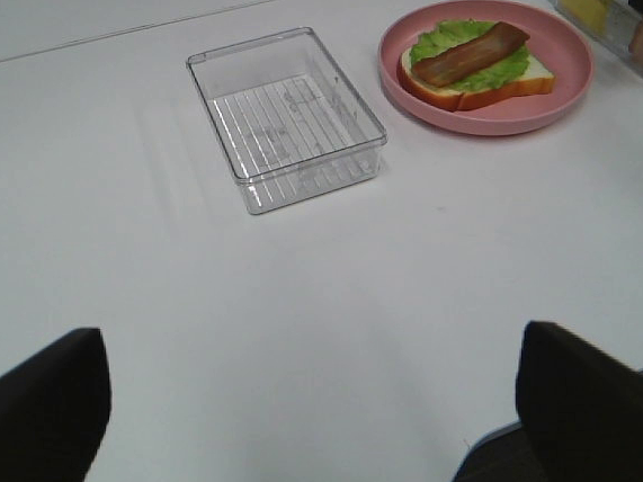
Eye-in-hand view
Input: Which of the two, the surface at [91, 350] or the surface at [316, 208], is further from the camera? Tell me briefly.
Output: Looks like the surface at [316, 208].
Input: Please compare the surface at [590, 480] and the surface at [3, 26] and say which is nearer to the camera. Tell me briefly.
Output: The surface at [590, 480], it seems.
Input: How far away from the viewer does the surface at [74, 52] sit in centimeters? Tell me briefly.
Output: Somewhere near 63.5 cm.
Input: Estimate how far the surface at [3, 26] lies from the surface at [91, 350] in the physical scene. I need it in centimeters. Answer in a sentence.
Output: It's about 72.1 cm.
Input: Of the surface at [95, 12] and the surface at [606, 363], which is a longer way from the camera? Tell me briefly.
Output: Farther: the surface at [95, 12]
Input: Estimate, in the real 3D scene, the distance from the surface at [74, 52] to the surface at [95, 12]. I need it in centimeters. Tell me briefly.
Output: About 8.7 cm.
